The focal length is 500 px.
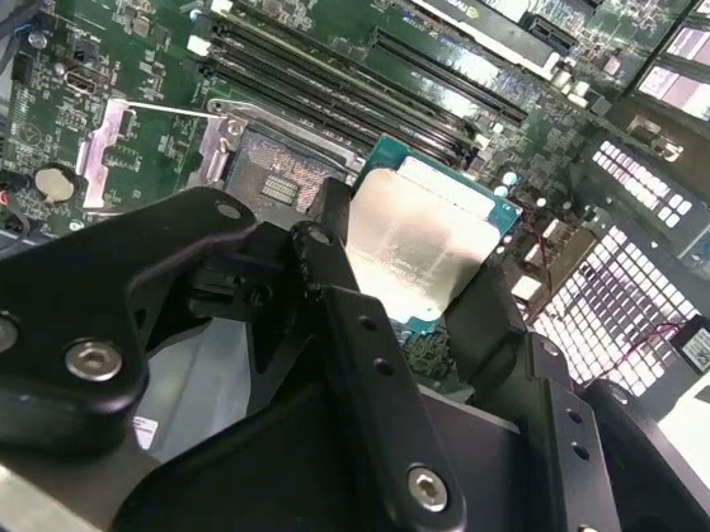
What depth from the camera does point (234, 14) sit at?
0.240 m

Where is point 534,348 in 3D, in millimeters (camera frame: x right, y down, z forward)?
(41, 19, 113)

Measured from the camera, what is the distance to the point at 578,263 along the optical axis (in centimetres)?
27.6

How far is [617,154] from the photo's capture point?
0.814ft

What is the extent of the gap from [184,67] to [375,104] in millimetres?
98

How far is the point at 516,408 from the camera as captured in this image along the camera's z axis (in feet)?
0.332

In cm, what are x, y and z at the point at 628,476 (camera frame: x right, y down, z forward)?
(5.4, 4.2, 9.7)

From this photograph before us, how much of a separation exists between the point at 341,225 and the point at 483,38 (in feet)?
0.353

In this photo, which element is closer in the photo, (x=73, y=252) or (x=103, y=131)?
(x=73, y=252)

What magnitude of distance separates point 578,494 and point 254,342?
0.220ft

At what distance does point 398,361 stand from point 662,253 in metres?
0.194

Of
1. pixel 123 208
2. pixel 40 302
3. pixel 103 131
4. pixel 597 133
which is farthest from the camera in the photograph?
pixel 123 208

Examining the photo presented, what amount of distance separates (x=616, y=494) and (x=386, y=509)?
66 millimetres

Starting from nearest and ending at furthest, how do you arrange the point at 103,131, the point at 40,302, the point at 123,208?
the point at 40,302 → the point at 103,131 → the point at 123,208

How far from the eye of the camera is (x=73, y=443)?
0.058 meters

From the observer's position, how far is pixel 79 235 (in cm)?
8.0

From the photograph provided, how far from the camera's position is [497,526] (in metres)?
0.070

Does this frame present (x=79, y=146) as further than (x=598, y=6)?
Yes

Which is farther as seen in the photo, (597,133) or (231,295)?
(597,133)

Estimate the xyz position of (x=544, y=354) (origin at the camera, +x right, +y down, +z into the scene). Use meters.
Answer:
(0.043, 0.020, 0.113)

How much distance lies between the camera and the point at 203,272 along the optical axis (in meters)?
0.099

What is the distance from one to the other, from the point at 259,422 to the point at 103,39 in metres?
0.249

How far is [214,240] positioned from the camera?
0.095 m
